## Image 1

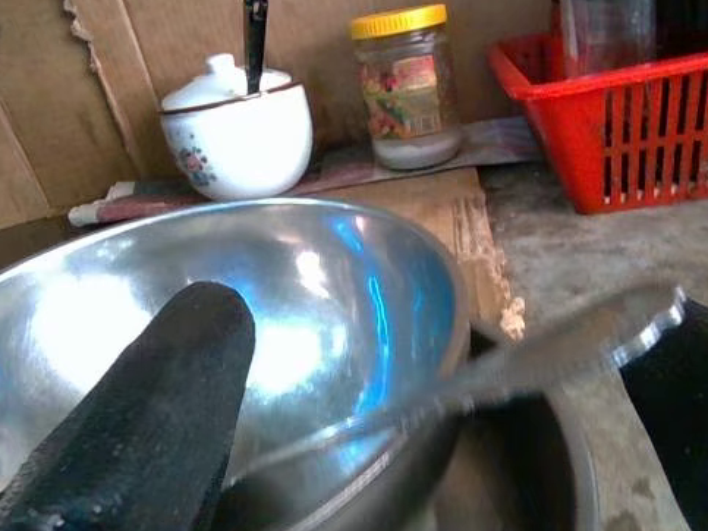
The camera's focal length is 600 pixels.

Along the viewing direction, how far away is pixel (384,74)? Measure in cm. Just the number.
43

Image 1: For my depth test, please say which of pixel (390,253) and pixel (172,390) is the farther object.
pixel (390,253)

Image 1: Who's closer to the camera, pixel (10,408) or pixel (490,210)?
pixel (10,408)

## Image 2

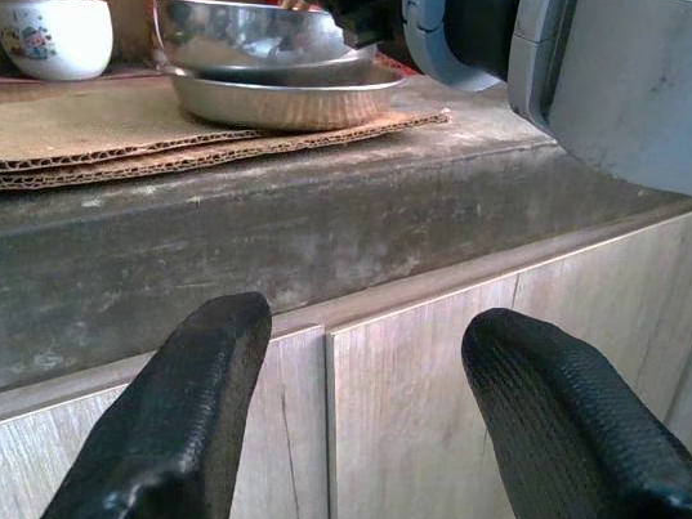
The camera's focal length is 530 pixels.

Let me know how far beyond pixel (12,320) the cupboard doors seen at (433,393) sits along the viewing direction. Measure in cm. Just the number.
16

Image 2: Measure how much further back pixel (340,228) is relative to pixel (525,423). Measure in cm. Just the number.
21

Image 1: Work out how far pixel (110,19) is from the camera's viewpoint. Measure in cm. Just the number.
53

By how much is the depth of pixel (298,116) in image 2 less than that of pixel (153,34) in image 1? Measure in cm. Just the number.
23

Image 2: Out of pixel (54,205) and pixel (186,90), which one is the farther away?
pixel (186,90)

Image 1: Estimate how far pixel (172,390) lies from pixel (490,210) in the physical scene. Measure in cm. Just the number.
32

